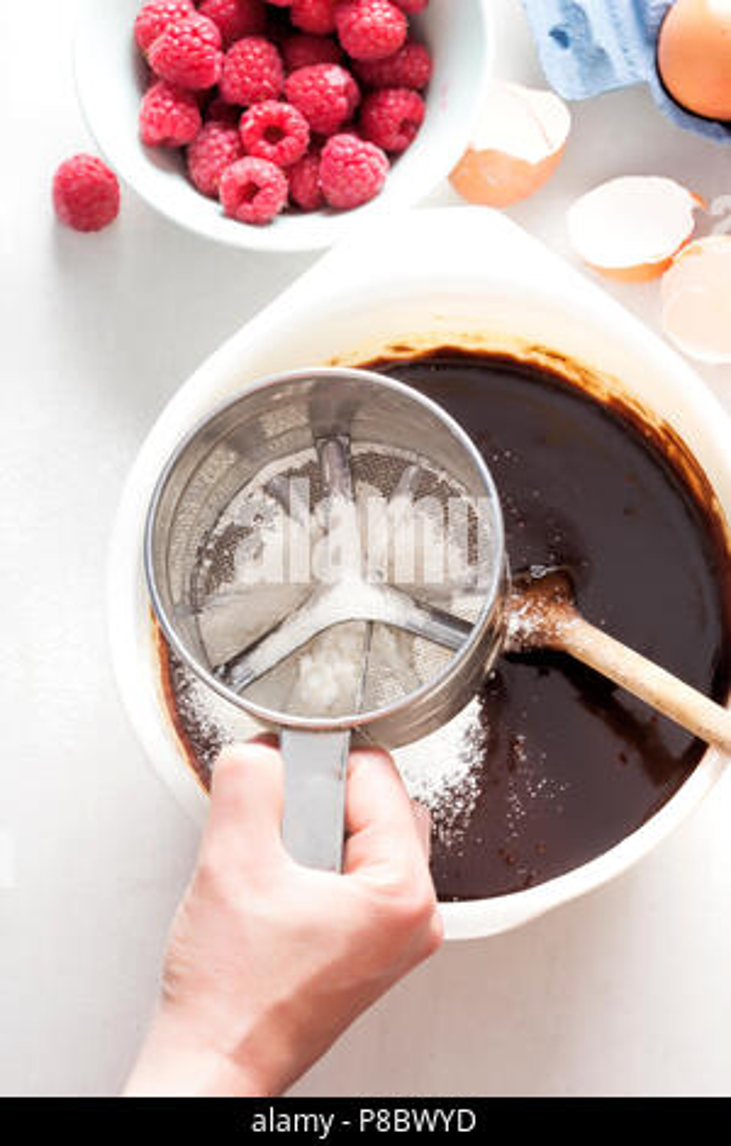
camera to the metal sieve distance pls 63.5 centimeters, roughly.
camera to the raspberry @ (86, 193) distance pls 69.6 centimeters, roughly.
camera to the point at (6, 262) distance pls 71.5 centimeters, roughly.
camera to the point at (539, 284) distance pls 65.4 centimeters, roughly.
